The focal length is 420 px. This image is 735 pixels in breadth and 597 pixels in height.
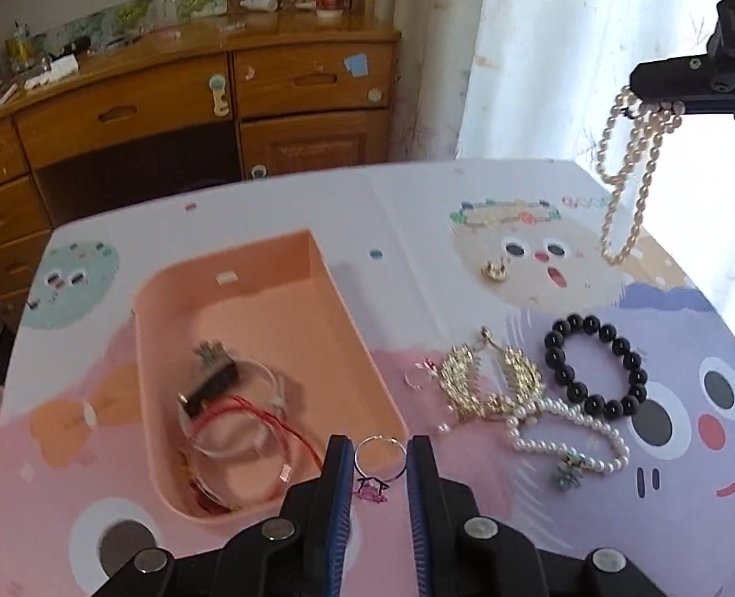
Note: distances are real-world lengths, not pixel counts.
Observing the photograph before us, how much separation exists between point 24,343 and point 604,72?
2.308 ft

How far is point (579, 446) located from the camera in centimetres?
24.4

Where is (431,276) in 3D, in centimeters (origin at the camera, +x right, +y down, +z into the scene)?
(5.2, -1.8, 34.6)

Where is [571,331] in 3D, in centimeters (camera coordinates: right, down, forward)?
(16.1, 2.4, 30.6)

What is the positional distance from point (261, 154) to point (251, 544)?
36.86 inches

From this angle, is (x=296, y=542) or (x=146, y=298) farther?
(x=146, y=298)

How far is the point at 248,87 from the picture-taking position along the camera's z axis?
771 mm

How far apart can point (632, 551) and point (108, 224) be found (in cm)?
54.0

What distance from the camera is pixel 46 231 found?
32.38 inches

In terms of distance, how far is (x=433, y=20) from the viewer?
648 millimetres

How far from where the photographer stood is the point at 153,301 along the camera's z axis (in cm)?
26.5

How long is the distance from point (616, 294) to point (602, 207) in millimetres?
158

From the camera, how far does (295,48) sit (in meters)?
0.738

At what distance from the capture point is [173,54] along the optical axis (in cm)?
67.0

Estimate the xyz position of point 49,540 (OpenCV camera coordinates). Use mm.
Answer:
(-205, 147, 177)

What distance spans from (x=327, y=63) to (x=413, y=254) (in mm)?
627

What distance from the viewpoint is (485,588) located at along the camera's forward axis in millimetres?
56

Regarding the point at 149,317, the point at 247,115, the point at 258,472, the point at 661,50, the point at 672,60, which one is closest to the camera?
the point at 672,60

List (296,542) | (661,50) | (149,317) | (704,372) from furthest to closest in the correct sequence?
1. (661,50)
2. (704,372)
3. (149,317)
4. (296,542)

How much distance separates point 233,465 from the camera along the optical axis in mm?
226

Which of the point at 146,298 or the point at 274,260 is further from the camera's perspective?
the point at 274,260

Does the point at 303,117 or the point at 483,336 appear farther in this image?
the point at 303,117

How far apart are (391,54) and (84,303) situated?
2.541 ft
